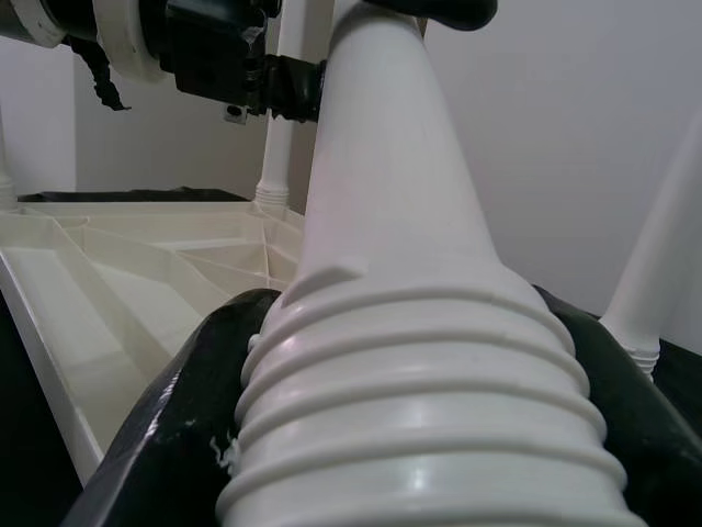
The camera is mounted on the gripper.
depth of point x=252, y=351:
6.4 centimetres
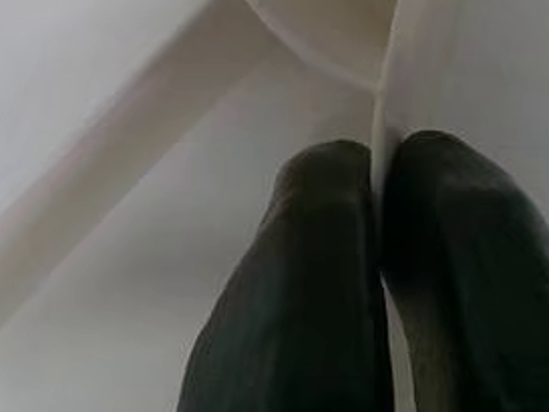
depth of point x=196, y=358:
7.1 centimetres
